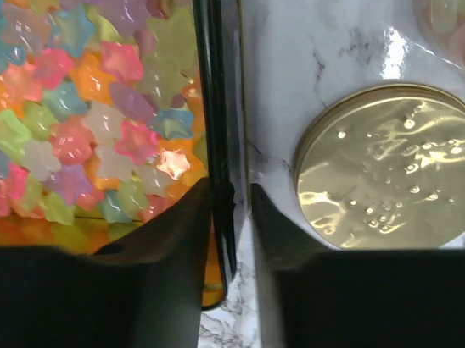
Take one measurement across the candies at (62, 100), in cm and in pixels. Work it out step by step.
True span ≈ 1.3 cm
Edges: (56, 88), (71, 115)
Span in the image = √((71 - 56)² + (115 - 88)²) = 31 px
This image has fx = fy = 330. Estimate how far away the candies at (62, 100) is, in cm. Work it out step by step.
Depth = focal length · true span / span in the image = 330 · 1.3 / 31 = 13.8 cm
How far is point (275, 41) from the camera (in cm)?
13.3
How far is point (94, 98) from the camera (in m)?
0.144
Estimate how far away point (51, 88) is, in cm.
14.4
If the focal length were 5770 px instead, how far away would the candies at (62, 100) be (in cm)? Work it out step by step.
Depth = focal length · true span / span in the image = 5770 · 1.3 / 31 = 242.0 cm
